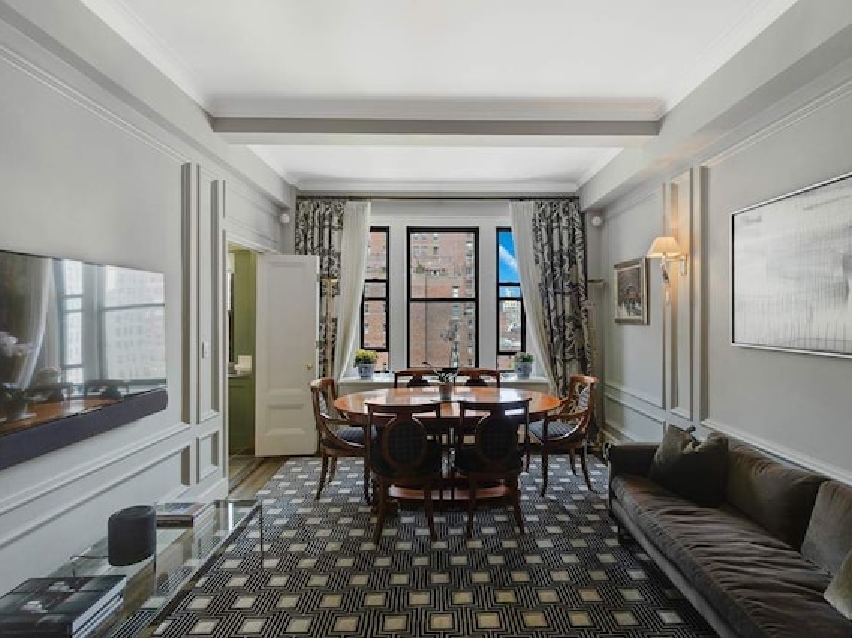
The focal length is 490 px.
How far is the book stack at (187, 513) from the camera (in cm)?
261.5
